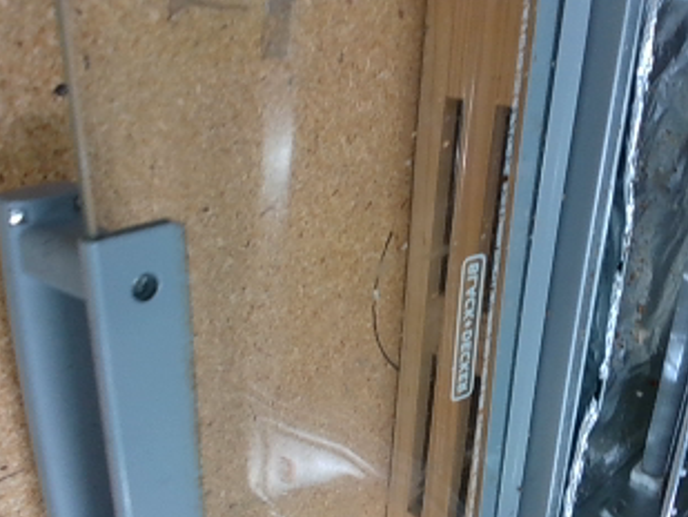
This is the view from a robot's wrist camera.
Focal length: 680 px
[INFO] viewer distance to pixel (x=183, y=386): 16.7 centimetres
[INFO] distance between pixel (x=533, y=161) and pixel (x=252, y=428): 15.3 centimetres
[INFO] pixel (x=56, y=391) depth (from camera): 19.0 centimetres
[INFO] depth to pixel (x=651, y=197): 31.9 centimetres
